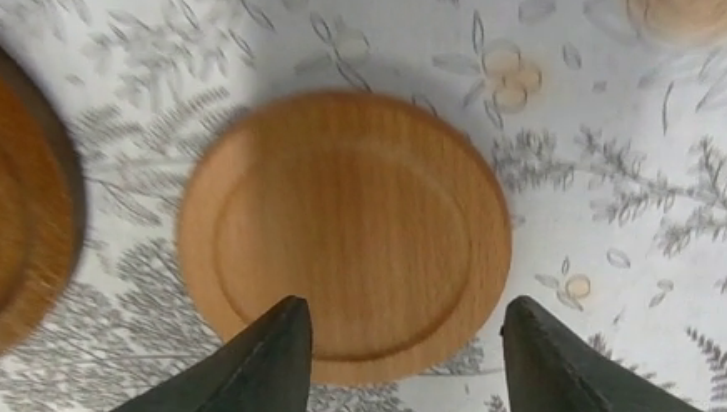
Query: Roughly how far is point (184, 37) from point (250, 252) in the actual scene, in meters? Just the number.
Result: 0.059
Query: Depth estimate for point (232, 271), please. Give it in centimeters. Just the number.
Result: 20.3
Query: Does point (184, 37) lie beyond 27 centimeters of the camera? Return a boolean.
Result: False
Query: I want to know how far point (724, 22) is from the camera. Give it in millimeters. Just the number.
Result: 172
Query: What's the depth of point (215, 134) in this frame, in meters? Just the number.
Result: 0.188
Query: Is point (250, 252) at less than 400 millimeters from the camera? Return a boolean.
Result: True
